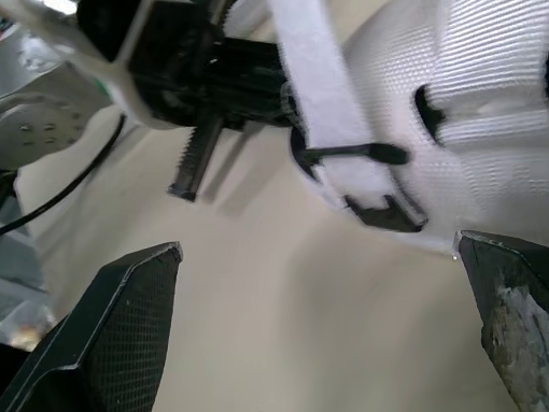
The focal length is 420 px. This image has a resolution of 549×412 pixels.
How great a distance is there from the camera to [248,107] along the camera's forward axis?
18.2cm

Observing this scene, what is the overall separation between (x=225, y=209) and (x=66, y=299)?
132 mm

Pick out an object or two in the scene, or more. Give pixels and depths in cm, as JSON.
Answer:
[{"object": "white strap", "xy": [315, 85], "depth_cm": 10.7}]

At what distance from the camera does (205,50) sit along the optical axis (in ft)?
0.583

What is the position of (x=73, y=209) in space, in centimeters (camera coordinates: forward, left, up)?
(32.5, 15.4, -0.3)

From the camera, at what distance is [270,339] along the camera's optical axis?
16.6cm

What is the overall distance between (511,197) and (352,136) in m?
0.041

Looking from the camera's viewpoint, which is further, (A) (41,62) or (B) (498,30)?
(A) (41,62)

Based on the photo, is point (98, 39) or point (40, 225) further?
point (40, 225)

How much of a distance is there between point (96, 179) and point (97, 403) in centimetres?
29.3

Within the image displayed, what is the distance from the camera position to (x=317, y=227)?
0.181 meters

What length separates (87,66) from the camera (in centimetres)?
16.7

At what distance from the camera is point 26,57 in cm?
23.2

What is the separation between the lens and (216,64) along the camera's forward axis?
0.182m

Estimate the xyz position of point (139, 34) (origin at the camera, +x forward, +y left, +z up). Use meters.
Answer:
(0.171, 0.054, 0.069)

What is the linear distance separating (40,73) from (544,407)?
0.829ft

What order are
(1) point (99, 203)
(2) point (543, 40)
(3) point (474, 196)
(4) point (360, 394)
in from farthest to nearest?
(1) point (99, 203), (4) point (360, 394), (3) point (474, 196), (2) point (543, 40)

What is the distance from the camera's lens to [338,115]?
4.25 inches
